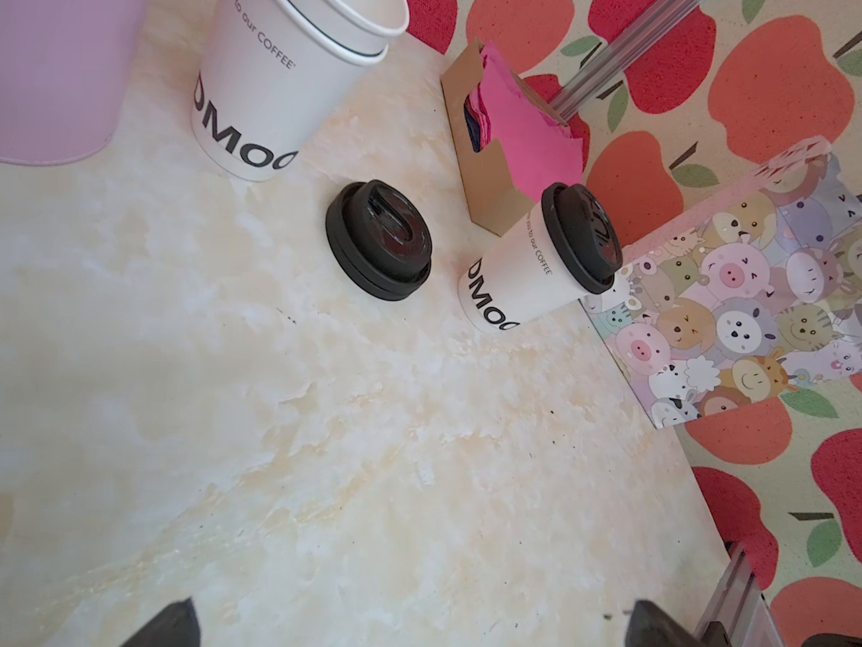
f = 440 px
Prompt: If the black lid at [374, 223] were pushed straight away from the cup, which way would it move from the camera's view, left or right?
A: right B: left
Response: B

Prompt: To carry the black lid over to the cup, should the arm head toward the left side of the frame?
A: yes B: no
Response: B

